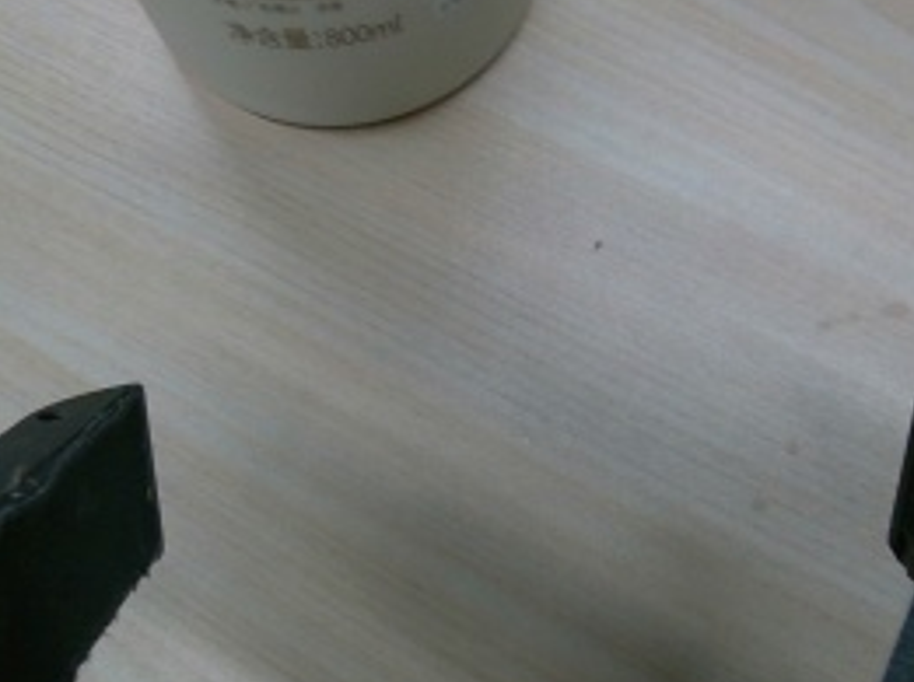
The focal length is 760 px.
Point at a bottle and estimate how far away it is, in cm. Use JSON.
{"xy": [330, 33], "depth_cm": 12.1}
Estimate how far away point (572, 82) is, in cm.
15.0
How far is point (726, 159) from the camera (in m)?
0.145
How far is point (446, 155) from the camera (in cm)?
14.6
